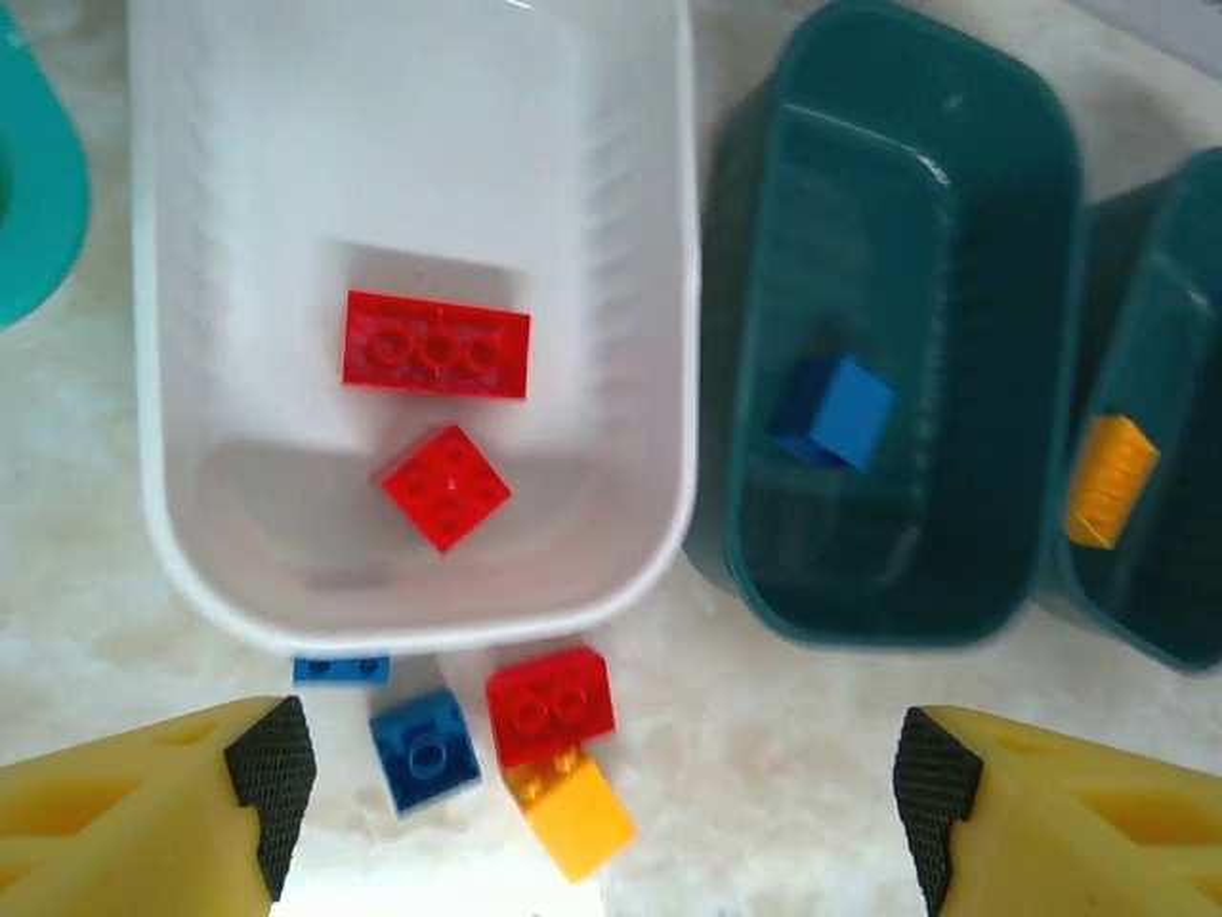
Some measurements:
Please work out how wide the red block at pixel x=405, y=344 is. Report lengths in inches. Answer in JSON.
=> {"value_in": 1.2}
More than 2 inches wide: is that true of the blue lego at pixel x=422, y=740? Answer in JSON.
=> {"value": false}
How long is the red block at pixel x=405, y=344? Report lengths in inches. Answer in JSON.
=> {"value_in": 2.5}
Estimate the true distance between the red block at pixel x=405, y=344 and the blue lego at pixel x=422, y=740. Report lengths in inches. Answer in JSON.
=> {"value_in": 5.4}
